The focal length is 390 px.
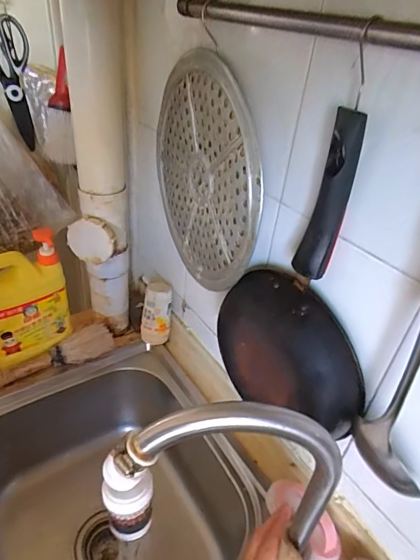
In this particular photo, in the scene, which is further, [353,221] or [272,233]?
[272,233]

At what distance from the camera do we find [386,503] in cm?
47.2

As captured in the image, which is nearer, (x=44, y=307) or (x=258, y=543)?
(x=258, y=543)

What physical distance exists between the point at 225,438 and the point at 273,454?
8.1 cm

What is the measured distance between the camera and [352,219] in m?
0.395

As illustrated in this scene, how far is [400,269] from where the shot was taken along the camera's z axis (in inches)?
14.72

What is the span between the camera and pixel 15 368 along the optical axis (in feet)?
2.244

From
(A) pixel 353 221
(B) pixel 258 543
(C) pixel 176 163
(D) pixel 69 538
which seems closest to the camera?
(A) pixel 353 221

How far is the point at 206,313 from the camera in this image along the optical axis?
75.9 centimetres

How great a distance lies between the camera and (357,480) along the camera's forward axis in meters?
0.495

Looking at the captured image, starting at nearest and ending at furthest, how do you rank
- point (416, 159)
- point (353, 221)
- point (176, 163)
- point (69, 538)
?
point (416, 159) → point (353, 221) → point (176, 163) → point (69, 538)

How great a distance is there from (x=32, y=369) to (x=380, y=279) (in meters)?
0.592

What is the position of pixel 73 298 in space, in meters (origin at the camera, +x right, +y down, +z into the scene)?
(-0.279, 0.038, 0.805)

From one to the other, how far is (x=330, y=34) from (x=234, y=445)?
578 mm

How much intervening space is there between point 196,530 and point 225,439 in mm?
259

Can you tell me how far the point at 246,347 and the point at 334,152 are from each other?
26.9 cm

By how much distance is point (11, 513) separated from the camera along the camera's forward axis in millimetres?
719

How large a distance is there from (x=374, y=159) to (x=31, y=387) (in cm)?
63.2

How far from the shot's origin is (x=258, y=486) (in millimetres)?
580

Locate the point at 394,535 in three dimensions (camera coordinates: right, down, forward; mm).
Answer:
(223, 310, 475)

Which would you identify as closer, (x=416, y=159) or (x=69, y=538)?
(x=416, y=159)

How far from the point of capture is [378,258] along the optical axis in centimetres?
38.8

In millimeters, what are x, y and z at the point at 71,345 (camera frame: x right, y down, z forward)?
(-251, 118, 709)
